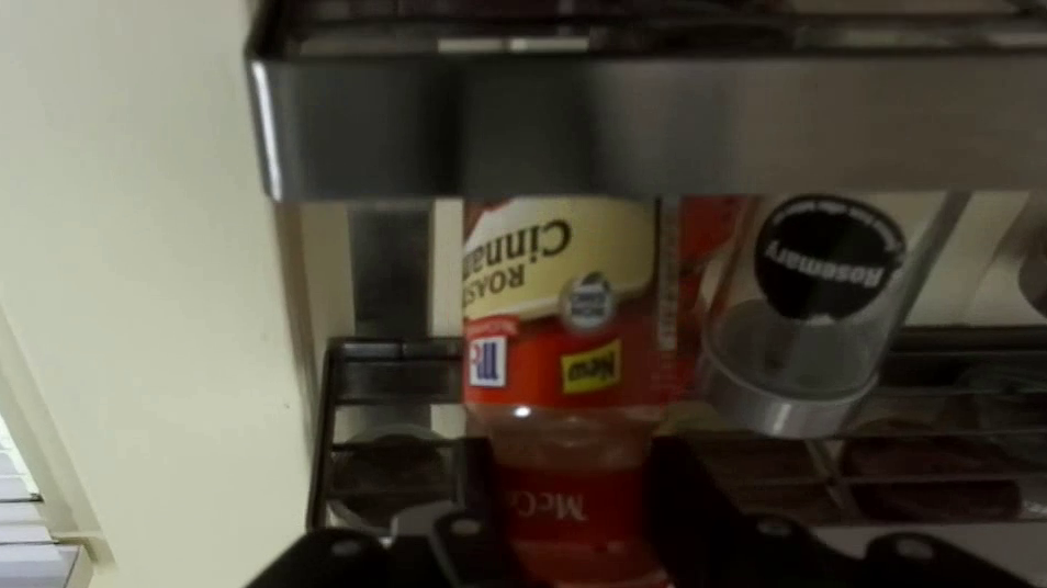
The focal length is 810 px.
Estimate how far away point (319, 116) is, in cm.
13.4
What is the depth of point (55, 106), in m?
0.195
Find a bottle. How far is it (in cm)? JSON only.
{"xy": [561, 295], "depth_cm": 15.0}
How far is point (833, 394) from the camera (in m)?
0.197
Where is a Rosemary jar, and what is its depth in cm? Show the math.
Location: (809, 295)
Edges: (733, 250), (893, 331)
Size in pixels = √((893 - 733)² + (331 - 250)²) = 179 px
True size ≈ 4.0 cm
Distance = focal length · true size / size in pixels = 810 · 4.0 / 179 = 18.1 cm
